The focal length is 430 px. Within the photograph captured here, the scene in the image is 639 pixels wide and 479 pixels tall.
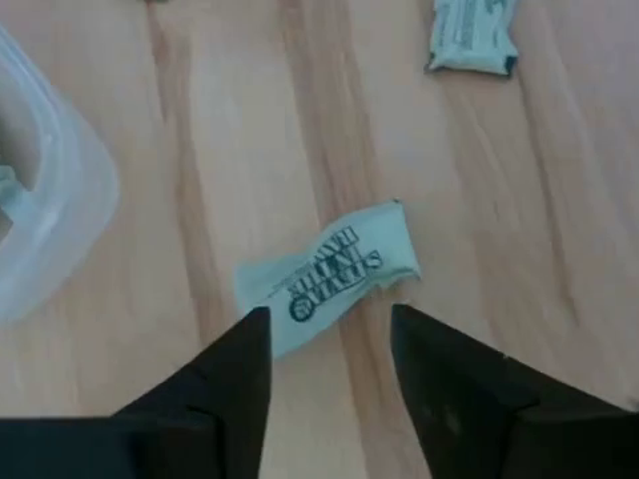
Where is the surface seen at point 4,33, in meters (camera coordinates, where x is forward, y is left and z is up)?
(0.156, 0.121, 0.079)

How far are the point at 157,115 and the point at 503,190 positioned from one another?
0.120 m

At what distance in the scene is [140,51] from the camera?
0.500 ft

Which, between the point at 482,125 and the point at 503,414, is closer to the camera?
the point at 503,414

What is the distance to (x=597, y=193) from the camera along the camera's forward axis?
13.9 cm

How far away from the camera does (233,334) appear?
0.086m

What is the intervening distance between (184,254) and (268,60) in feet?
0.241

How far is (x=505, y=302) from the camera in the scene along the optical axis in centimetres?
13.8

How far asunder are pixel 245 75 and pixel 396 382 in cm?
11.5

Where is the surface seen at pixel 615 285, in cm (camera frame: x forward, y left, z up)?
(13.6, -9.0, -1.4)

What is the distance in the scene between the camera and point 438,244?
14.0 cm

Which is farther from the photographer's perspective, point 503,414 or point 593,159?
point 593,159

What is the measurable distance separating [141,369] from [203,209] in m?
0.058

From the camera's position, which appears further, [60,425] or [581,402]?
[581,402]

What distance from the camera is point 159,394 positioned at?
0.203 feet

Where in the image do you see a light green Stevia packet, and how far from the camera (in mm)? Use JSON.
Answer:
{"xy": [324, 272], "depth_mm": 136}

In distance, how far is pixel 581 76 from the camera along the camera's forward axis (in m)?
0.142

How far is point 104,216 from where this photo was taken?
148 mm
